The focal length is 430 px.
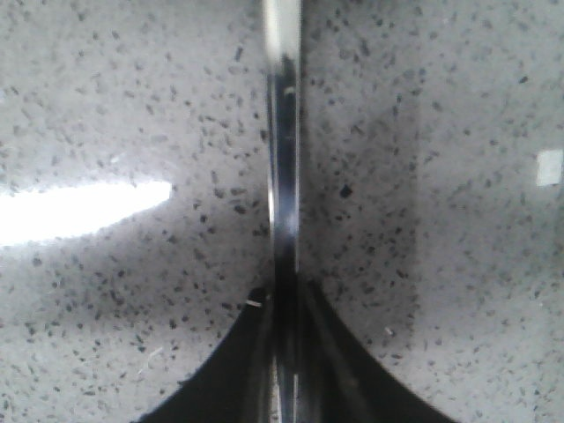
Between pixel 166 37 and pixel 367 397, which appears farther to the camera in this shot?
pixel 166 37

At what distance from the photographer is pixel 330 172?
11.6 centimetres

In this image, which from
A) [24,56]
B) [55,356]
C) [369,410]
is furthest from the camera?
[55,356]

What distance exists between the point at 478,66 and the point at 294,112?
0.050m

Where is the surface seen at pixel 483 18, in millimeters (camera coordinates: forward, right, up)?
(111, 52, 47)

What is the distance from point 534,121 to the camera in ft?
0.395

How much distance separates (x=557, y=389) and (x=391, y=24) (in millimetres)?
130

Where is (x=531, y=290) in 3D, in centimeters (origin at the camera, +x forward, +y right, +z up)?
(13.4, 7.7, -2.7)

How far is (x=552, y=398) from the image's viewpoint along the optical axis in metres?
0.146

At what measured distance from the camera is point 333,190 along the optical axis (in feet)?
0.386

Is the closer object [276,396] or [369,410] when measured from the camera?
[369,410]

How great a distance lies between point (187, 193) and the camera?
11.3 centimetres

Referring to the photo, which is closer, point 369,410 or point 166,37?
point 369,410

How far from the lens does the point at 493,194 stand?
4.90 inches

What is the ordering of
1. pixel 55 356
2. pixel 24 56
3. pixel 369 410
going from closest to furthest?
pixel 369 410, pixel 24 56, pixel 55 356

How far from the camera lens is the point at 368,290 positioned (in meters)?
0.127

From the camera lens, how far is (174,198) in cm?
11.3

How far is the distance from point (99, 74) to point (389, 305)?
0.100m

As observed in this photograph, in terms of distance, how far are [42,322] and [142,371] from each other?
3.0 centimetres

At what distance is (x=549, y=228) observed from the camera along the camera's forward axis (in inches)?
5.10

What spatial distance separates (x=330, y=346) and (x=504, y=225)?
0.075m

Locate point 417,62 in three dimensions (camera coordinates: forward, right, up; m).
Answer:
(0.112, 0.035, 0.036)

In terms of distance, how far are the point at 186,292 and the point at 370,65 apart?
7.7 cm
